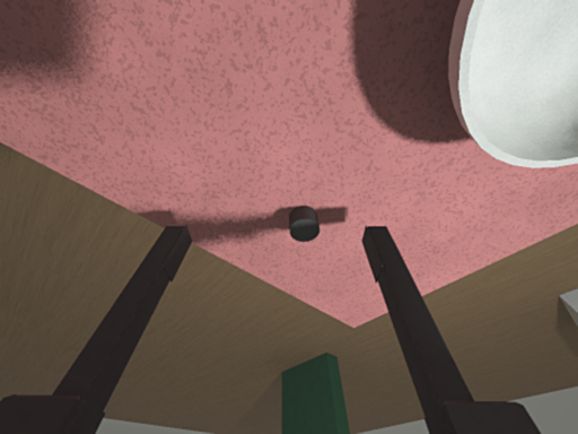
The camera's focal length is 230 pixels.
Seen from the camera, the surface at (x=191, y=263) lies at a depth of 1.169 m.
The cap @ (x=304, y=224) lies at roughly 0.137 m from the camera.
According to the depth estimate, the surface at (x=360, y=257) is 0.176 m from the camera.
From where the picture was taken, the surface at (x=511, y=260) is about 1.205 m away.
